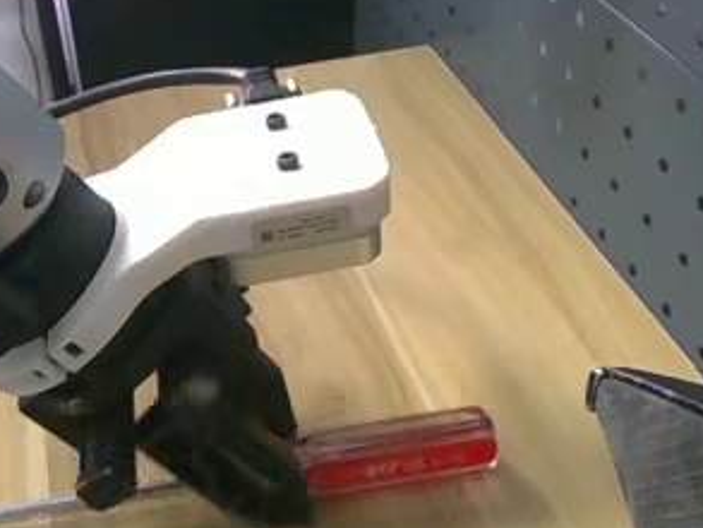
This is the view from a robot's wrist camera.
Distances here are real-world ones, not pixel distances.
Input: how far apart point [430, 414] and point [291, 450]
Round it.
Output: roughly 2 inches
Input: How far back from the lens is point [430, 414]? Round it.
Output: I'd say 12 inches.
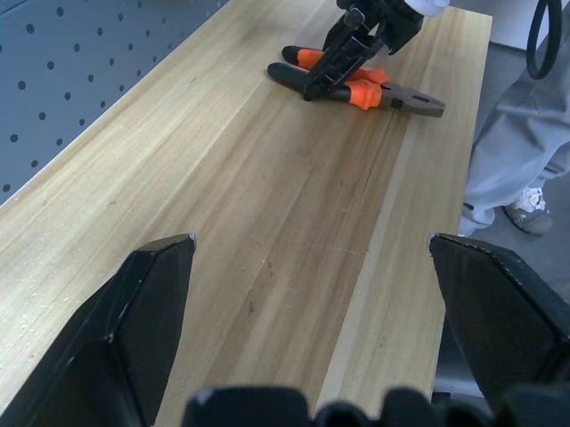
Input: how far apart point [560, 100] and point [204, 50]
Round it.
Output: roughly 28 inches
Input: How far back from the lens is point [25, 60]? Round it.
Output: I'd say 9 inches.
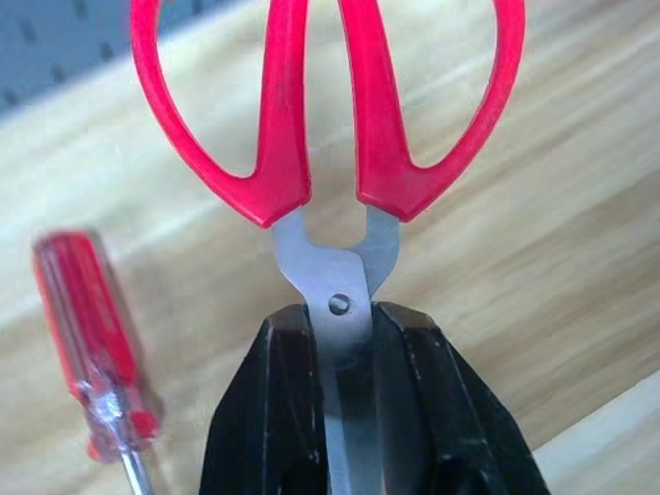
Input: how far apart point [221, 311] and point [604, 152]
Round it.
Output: roughly 6 inches
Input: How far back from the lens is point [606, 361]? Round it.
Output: I'd say 7 inches.
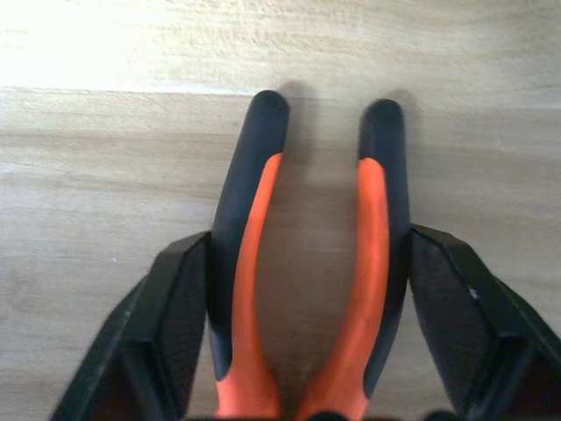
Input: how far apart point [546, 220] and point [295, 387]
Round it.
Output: roughly 4 inches
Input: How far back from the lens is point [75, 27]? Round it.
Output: I'd say 4 inches.
